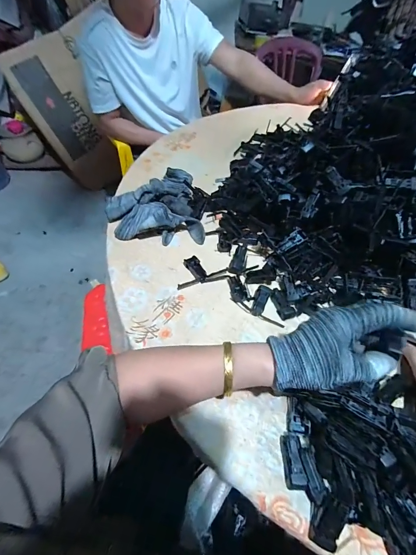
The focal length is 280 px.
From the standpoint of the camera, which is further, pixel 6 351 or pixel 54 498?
pixel 6 351

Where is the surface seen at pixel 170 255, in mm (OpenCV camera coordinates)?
(-63, -37, 463)

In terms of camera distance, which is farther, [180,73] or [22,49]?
[22,49]

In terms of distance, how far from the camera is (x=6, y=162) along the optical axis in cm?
215.1

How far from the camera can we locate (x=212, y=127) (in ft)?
2.523

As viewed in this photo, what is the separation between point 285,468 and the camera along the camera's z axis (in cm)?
29.0

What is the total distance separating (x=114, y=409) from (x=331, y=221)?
0.381 meters

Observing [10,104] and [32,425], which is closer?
[32,425]

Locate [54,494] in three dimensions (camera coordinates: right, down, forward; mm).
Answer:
(-107, 151, 196)

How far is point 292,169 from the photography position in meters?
0.467

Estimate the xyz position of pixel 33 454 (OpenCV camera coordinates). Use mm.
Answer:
(-134, 136, 214)

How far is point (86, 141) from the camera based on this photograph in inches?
77.47

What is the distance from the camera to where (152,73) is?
1.062 meters

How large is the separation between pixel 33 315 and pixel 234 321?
4.084 feet

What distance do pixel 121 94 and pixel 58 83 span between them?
113.2 centimetres

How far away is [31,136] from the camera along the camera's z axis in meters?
2.242

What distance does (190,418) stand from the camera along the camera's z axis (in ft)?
1.019

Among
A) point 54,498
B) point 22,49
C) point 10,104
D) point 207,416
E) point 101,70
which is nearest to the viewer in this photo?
point 54,498

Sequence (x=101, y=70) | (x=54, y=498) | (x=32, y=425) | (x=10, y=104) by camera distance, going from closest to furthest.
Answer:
(x=54, y=498) → (x=32, y=425) → (x=101, y=70) → (x=10, y=104)

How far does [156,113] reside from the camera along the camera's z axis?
3.794ft

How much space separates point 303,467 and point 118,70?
1264mm

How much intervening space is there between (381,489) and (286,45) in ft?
6.756

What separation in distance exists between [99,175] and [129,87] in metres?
1.139
